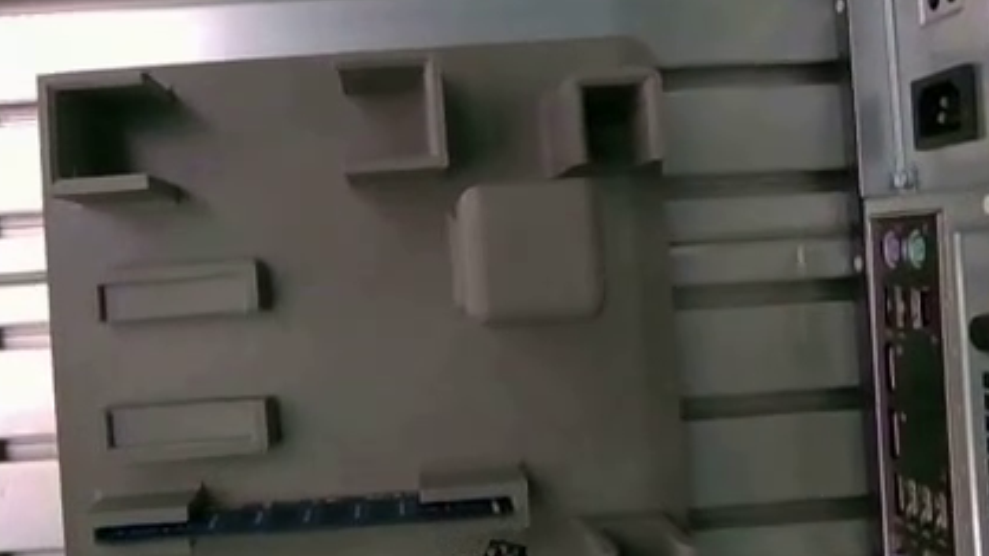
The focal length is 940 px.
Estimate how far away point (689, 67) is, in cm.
34.0
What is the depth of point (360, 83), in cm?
31.3
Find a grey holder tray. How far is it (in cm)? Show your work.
Pixel: (363, 294)
Opposite edges: (54, 378), (668, 337)
Size in the image = sqrt((668 - 54)**2 + (378 - 337)**2) = 615 px
Physical size ~ 21.4 cm
Distance = focal length * physical size / size in the image = 940 * 21.4 / 615 = 32.7 cm
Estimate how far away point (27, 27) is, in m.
0.334
